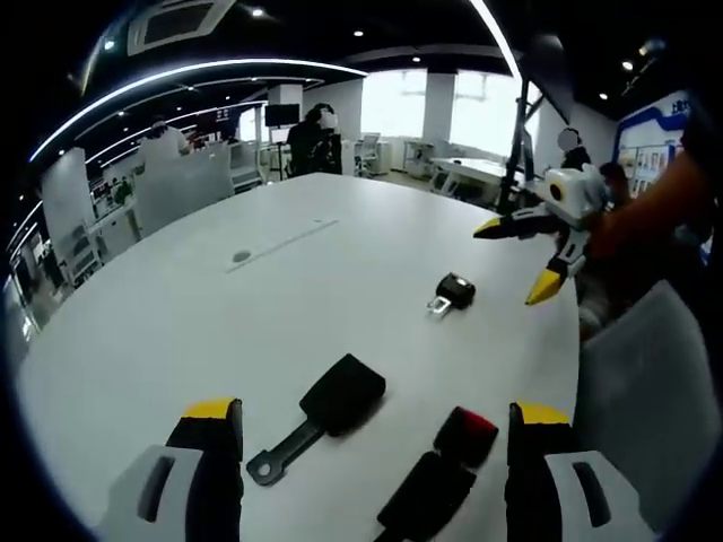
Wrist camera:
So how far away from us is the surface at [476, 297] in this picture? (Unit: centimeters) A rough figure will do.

35 cm

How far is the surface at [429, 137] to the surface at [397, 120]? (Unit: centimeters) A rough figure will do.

89 cm

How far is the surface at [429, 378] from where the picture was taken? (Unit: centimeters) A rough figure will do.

24 cm

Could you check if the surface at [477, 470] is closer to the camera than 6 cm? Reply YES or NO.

NO

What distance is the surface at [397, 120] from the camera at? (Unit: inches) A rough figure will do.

171 in

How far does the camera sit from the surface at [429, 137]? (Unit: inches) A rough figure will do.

164 in

